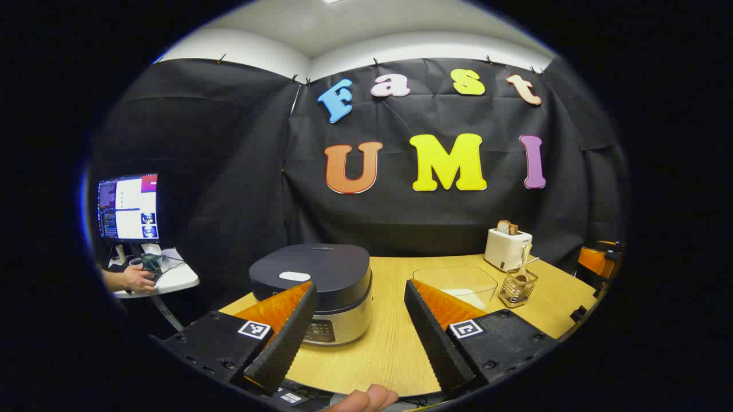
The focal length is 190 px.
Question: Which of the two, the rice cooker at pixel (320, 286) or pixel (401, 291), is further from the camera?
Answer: pixel (401, 291)

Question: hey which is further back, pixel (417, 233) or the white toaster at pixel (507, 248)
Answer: pixel (417, 233)

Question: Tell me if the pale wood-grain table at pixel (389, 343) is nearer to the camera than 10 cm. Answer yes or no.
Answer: no

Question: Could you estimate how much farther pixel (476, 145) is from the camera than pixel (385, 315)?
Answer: approx. 29.3 cm

